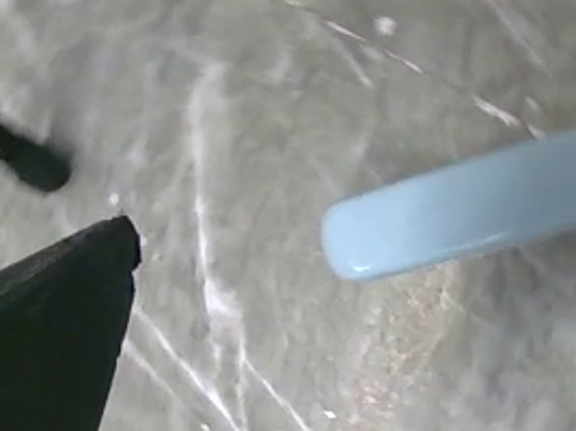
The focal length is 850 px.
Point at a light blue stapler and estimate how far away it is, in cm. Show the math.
Location: (574, 179)
Edge pixels: (475, 158), (497, 248)
Span in the image = √((497 − 475)² + (248 − 158)²) = 93 px
True span ≈ 2.8 cm
Distance from the camera = focal length × true span / span in the image = 850 × 2.8 / 93 = 25.6 cm
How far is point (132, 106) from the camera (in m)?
0.33
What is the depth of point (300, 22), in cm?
31.9
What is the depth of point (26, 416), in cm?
10.9
